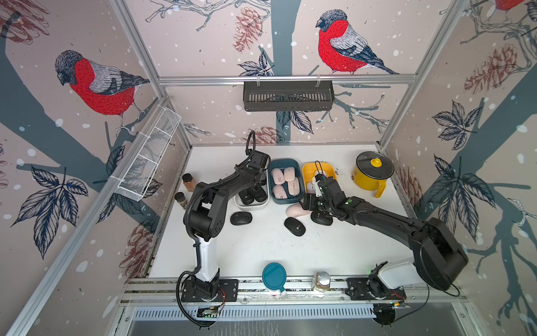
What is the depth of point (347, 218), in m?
0.634
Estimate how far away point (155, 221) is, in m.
0.948
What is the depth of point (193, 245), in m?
0.549
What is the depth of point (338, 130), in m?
1.216
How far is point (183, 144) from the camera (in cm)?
123.2
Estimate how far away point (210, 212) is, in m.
0.526
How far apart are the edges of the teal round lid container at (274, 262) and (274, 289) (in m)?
0.085
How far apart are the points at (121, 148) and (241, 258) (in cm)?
62.6
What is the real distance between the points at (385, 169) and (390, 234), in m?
0.562
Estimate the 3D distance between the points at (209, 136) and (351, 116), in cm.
83.7
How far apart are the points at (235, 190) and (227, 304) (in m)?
0.431
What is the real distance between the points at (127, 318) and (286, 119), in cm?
107.1
